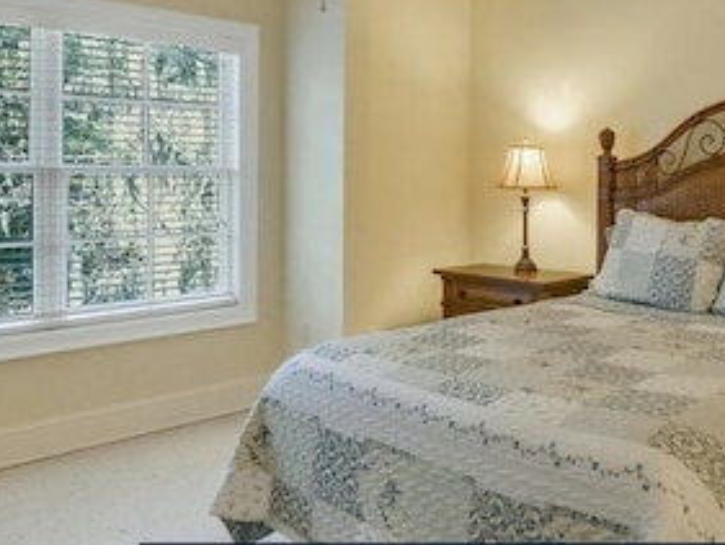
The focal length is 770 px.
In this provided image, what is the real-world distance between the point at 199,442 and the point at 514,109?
256 centimetres

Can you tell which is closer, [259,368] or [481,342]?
[481,342]

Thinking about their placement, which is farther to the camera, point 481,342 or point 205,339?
point 205,339

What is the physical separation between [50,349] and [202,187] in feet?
3.65

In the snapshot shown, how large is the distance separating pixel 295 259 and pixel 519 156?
145 centimetres

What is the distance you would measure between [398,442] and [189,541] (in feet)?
3.94

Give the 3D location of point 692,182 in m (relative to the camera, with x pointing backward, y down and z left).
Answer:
(-3.61, -0.44, -1.64)

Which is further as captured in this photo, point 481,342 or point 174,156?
point 174,156

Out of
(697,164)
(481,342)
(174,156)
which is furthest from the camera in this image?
(174,156)

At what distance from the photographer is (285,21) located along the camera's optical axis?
14.9ft

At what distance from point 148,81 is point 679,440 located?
336 cm

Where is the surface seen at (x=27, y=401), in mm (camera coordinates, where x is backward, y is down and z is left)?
(-3952, 564, 1511)

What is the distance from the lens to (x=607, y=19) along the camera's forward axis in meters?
4.06

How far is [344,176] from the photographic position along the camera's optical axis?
4.22m

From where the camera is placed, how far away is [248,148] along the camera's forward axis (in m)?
4.51

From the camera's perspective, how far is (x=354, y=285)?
4362 millimetres

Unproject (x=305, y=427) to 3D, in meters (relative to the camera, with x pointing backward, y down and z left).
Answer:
(-2.45, 0.45, 0.15)

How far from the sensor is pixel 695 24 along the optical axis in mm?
3662

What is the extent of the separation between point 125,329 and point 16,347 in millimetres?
495

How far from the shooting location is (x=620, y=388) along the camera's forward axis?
2.09 m

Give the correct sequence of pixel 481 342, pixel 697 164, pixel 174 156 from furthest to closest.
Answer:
pixel 174 156, pixel 697 164, pixel 481 342

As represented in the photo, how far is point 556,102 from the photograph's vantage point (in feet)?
14.4

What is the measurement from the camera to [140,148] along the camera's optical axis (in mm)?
4207
